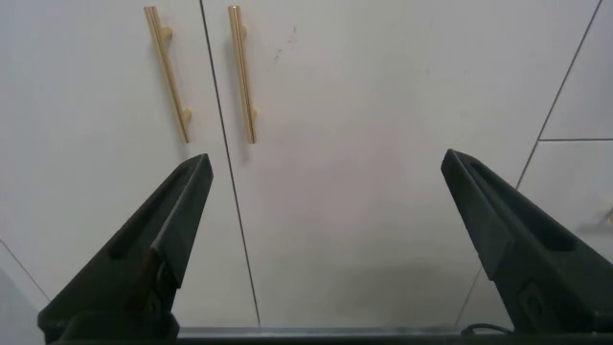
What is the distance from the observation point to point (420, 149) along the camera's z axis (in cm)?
39.3

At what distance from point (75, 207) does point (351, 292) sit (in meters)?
0.473

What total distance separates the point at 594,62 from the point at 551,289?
387 mm

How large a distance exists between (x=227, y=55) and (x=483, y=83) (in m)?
0.279

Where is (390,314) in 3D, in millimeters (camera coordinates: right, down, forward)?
(173, 277, 626)

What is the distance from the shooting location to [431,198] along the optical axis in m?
0.442

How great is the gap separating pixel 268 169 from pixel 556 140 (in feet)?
1.199

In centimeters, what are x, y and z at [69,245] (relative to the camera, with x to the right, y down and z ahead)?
(-37.7, 11.1, 50.1)

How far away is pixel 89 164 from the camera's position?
408mm

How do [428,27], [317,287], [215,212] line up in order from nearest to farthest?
[428,27] < [215,212] < [317,287]

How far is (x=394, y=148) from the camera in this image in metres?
0.392

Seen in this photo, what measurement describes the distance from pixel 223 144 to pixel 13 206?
337 mm

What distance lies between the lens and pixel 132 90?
0.348 meters

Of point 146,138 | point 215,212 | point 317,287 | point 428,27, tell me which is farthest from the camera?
point 317,287

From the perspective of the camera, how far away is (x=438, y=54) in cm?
32.4

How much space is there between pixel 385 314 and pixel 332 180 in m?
0.362

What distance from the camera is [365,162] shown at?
0.405 metres

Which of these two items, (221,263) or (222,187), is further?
(221,263)

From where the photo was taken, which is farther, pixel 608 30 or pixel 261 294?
pixel 261 294

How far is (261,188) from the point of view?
0.431 m

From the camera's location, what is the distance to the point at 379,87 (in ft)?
1.133

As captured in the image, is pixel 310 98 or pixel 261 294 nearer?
pixel 310 98

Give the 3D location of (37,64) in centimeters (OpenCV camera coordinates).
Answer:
(-28.2, -11.9, 33.1)
